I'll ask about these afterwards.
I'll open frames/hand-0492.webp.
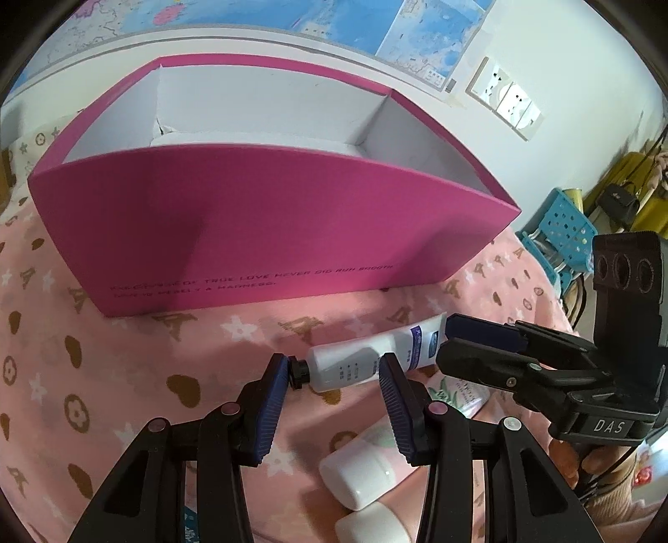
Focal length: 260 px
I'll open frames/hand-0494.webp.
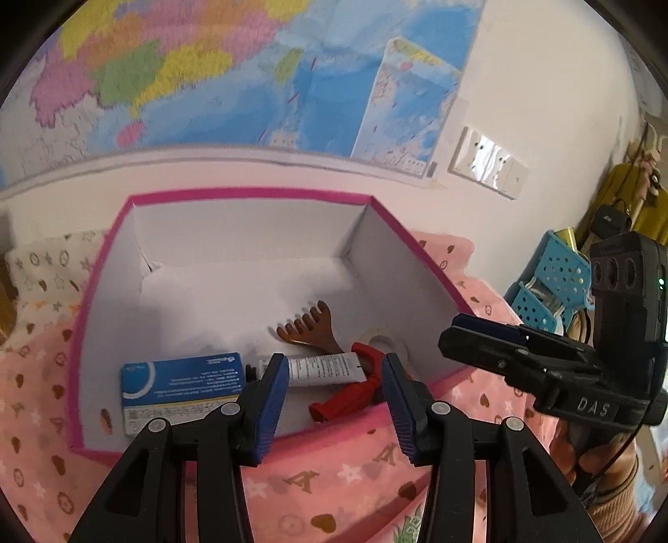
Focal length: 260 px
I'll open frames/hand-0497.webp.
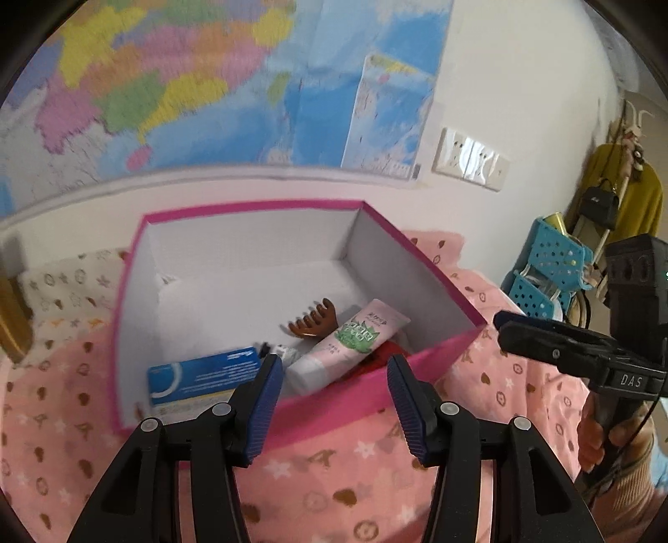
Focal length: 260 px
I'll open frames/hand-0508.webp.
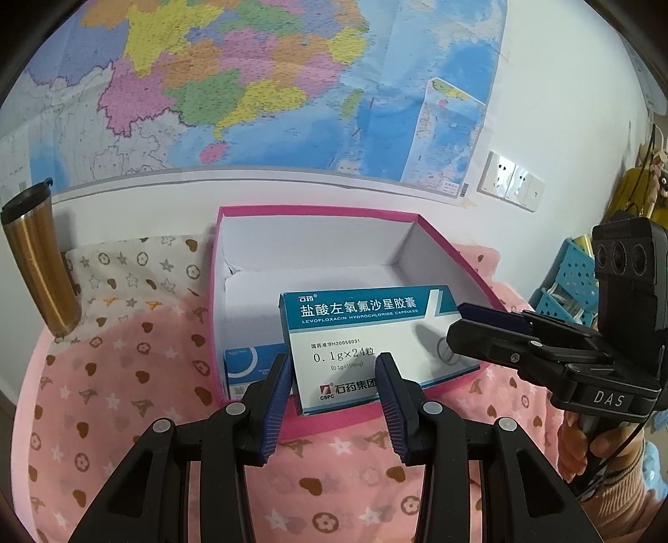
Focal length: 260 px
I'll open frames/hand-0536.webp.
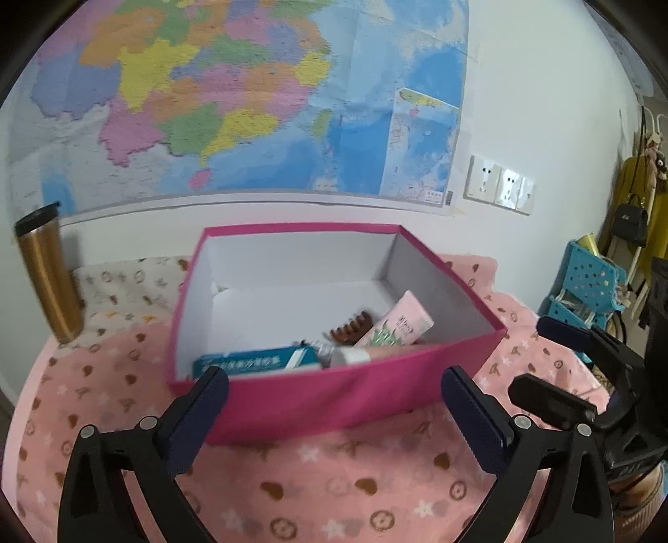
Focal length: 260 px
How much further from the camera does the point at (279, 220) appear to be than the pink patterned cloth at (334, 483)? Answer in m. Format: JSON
{"answer_m": 0.20}
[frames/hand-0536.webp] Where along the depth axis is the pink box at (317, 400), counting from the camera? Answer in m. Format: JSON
{"answer_m": 0.17}
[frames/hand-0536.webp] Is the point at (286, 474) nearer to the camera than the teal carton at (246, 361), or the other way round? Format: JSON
{"answer": "point at (286, 474)"}
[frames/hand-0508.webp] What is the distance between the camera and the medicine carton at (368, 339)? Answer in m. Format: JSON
{"answer_m": 0.12}
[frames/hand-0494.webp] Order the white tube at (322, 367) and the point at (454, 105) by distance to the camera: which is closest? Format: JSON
{"answer": "white tube at (322, 367)"}
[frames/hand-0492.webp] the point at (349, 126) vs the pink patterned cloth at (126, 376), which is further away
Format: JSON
{"answer": "point at (349, 126)"}
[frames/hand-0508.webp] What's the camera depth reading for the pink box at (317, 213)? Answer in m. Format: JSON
{"answer_m": 0.32}
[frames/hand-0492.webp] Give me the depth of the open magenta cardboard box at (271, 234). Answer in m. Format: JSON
{"answer_m": 0.10}
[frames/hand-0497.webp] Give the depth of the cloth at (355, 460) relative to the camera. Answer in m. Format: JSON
{"answer_m": 0.19}
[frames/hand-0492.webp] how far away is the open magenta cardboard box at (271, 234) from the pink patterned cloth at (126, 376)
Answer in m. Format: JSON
{"answer_m": 0.11}
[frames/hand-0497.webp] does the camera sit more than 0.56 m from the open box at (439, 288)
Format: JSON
{"answer": false}
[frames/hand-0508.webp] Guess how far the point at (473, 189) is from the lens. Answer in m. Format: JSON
{"answer_m": 0.40}
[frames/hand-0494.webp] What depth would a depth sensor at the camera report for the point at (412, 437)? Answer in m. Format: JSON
{"answer_m": 0.06}
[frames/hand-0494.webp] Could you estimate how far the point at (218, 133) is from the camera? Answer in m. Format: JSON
{"answer_m": 0.22}
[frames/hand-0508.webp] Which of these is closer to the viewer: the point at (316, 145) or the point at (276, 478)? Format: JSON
{"answer": "point at (276, 478)"}
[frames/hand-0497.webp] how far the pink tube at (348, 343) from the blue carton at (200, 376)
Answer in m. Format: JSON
{"answer_m": 0.13}
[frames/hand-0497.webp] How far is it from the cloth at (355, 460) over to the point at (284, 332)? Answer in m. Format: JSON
{"answer_m": 0.15}
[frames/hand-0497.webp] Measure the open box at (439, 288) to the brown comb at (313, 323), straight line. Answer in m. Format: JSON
{"answer_m": 0.14}
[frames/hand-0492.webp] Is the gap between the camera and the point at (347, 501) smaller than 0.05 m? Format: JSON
{"answer": false}
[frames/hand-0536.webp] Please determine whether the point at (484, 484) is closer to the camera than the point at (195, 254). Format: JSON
{"answer": true}
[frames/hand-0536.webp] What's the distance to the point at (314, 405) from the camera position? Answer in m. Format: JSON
{"answer_m": 0.17}
